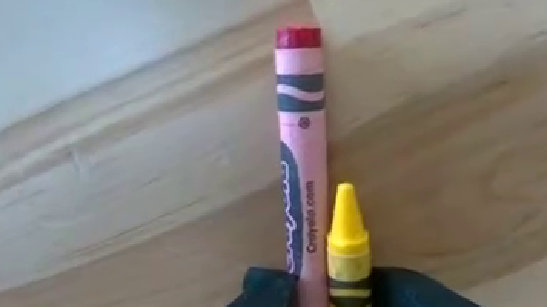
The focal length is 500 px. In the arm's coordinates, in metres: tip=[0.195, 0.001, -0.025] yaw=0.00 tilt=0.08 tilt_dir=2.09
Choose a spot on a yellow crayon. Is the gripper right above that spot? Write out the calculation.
Yellow crayon: at (348, 287)
Going straight down, the gripper lands at: (347, 286)
Offset right in the image ≈ 0.000 m
Offset up in the image ≈ 0.007 m
Image right, in the arm's axes = (cos(yaw), sin(yaw)) = (cos(0.00), sin(0.00)) = (1.000, 0.000)
Image up, in the arm's axes = (-sin(yaw), cos(yaw)) = (0.000, 1.000)
Move = offset right * image right + offset up * image up = 0.000 * (1.000, 0.000) + 0.007 * (0.000, 1.000) = (0.000, 0.007) m
Target = tip + move = (0.195, 0.001) + (0.000, 0.007) = (0.195, 0.008) m
Distance to move = sqrt(0.000^2 + 0.007^2) = 0.007 m
Lined up (within 0.02 m)? 0.007 < 0.02, so yes
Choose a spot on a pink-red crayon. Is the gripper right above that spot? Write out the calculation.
Pink-red crayon: at (300, 195)
Going straight down, the gripper lands at: (347, 286)
Offset right in the image ≈ -0.009 m
Offset up in the image ≈ 0.024 m
Image right, in the arm's axes = (cos(yaw), sin(yaw)) = (cos(0.00), sin(0.00)) = (1.000, 0.000)
Image up, in the arm's axes = (-sin(yaw), cos(yaw)) = (0.000, 1.000)
Move = offset right * image right + offset up * image up = -0.009 * (1.000, 0.000) + 0.024 * (0.000, 1.000) = (-0.009, 0.024) m
Target = tip + move = (0.195, 0.001) + (-0.009, 0.024) = (0.186, 0.025) m
Distance to move = sqrt((-0.009)^2 + 0.024^2) = 0.026 m
Lined up (within 0.02 m)? 0.026 >= 0.02, so no
